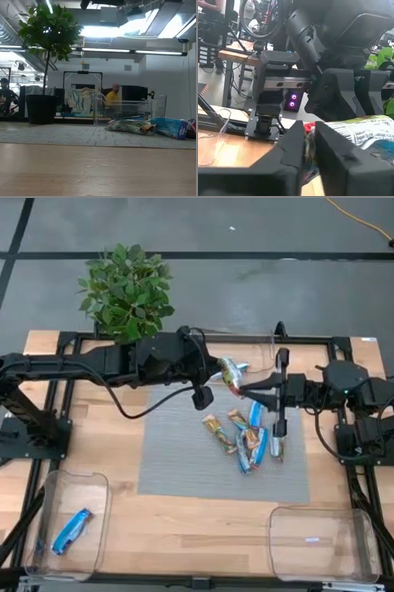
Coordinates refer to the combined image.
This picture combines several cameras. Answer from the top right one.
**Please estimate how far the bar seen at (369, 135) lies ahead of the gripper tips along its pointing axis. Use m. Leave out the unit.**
0.010

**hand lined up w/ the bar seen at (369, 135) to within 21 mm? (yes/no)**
no

